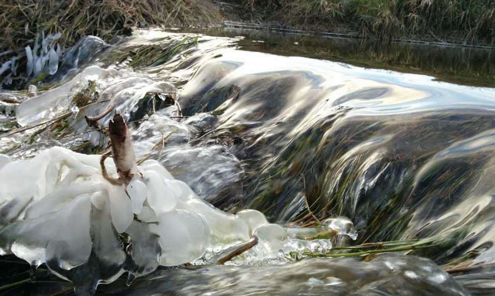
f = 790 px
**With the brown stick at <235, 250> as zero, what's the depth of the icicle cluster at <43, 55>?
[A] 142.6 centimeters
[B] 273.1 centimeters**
A

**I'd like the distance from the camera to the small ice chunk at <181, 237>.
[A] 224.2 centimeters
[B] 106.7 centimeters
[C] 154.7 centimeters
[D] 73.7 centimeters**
D

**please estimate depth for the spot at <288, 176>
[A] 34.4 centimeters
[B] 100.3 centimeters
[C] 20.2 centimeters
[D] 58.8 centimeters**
B

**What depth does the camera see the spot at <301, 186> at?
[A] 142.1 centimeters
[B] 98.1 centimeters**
B

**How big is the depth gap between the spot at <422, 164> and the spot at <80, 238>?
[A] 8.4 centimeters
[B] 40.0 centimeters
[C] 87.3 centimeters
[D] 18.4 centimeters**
D

